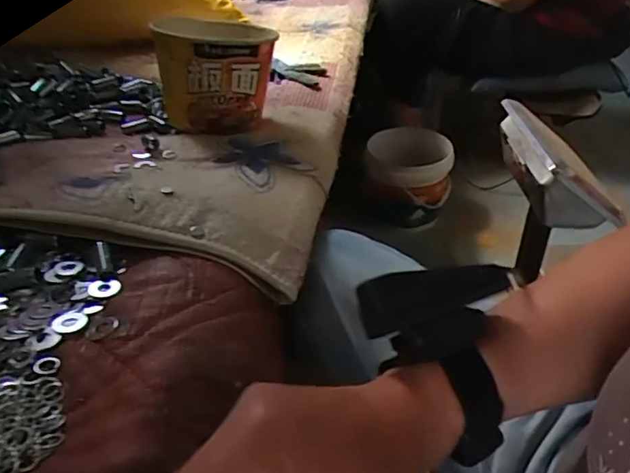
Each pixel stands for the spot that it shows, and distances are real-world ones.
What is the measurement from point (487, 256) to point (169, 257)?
3.196 feet

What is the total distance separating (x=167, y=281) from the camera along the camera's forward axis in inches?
15.58

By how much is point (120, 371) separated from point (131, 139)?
335 millimetres

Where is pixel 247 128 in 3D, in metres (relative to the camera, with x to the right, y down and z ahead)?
(-0.079, -0.126, 0.618)

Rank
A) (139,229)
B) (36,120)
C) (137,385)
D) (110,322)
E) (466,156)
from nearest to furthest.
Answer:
(137,385), (110,322), (139,229), (36,120), (466,156)

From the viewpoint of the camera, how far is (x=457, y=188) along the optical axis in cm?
132.6

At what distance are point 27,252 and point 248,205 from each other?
7.36 inches

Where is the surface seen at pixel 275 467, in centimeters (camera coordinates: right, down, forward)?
(-1.5, 9.0, 20.5)

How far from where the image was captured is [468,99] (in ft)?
4.63

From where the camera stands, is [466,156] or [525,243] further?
[466,156]

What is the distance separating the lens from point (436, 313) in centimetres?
24.4

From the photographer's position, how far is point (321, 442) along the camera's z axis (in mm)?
215

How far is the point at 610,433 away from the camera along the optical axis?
0.21 m

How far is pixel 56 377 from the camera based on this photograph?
0.33m

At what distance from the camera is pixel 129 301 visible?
0.38 meters

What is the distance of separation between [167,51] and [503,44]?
956 mm

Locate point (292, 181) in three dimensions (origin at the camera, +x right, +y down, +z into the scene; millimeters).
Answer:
(-22, -54, 519)

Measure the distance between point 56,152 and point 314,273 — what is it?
12.81 inches

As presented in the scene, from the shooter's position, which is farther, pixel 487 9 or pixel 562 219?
pixel 487 9

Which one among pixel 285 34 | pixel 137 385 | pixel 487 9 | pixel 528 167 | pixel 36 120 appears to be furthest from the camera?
pixel 487 9

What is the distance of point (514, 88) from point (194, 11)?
0.80 m

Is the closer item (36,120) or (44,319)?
(44,319)

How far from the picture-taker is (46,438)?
29.6cm
